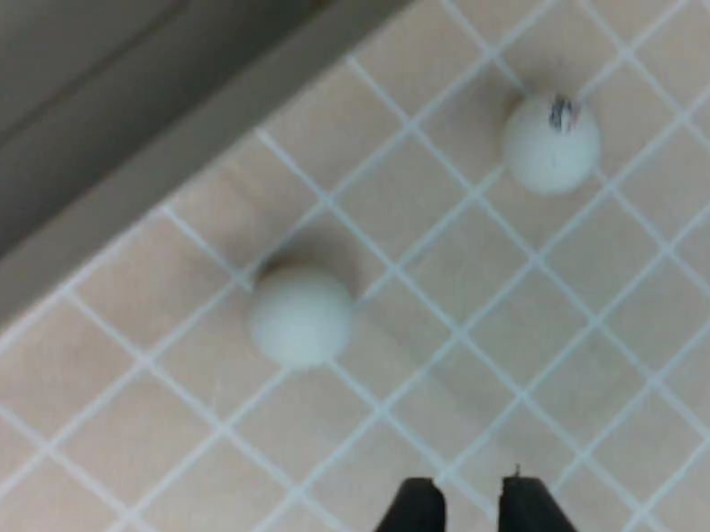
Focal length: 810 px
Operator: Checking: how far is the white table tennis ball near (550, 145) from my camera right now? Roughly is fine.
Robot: 31 cm
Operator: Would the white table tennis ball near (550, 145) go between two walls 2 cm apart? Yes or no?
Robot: no
